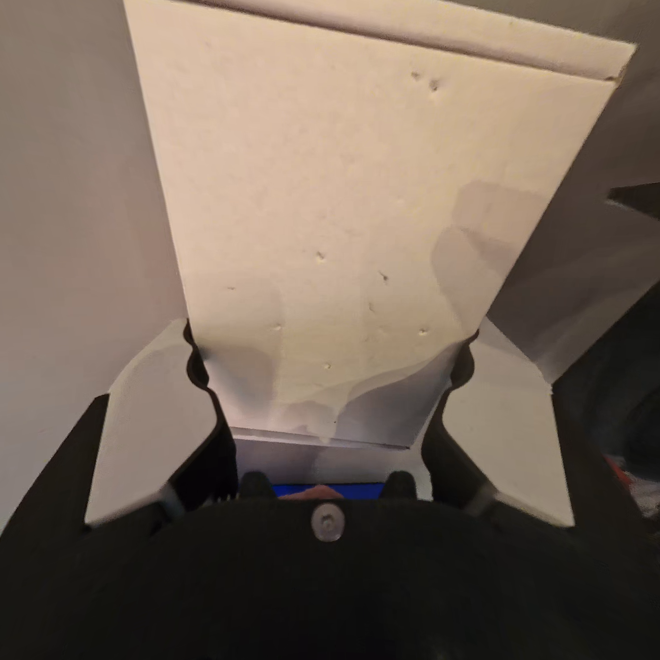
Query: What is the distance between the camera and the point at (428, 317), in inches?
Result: 3.8 in
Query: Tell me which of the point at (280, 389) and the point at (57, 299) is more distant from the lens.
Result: the point at (57, 299)
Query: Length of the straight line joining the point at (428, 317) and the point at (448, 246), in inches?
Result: 1.0 in
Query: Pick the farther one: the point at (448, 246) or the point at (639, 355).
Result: the point at (639, 355)
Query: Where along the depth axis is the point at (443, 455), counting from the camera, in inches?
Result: 2.6 in
